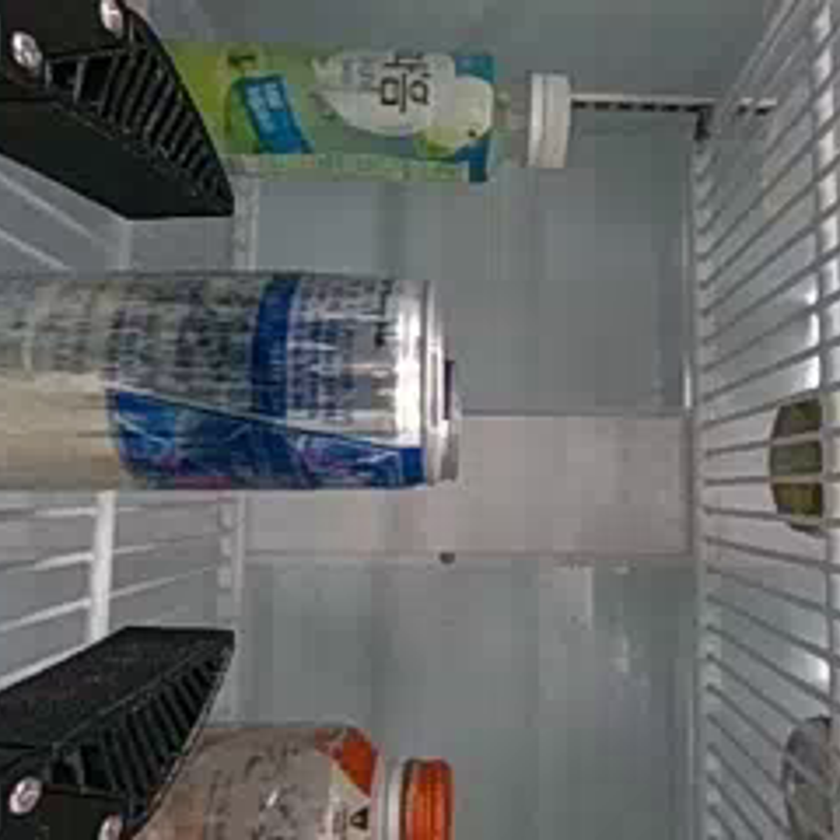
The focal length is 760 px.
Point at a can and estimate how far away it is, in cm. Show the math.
Pixel: (103, 379)
Opposite edges: (166, 274), (166, 488)
Apparent size = 488 - 274 = 214 px
True size ≈ 5.0 cm
Distance from the camera = focal length × true size / apparent size = 760 × 5.0 / 214 = 17.8 cm
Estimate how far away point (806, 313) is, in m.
0.311
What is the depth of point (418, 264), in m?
0.480
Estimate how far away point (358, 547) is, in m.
0.456
